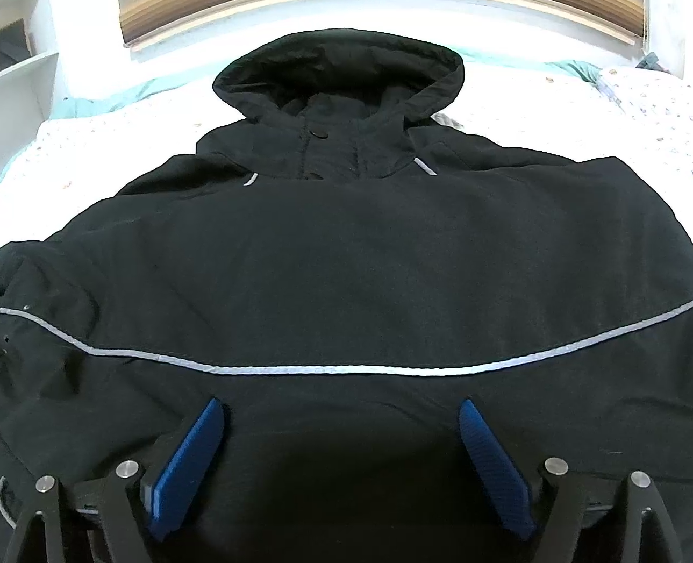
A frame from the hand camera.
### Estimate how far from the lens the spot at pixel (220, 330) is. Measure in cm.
13.6 cm

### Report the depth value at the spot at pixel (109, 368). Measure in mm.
134 mm

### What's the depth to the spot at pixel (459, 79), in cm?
25.4 cm

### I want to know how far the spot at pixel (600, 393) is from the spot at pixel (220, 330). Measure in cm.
17.0 cm

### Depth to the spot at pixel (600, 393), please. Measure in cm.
10.7 cm

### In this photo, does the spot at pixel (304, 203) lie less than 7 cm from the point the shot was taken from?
no

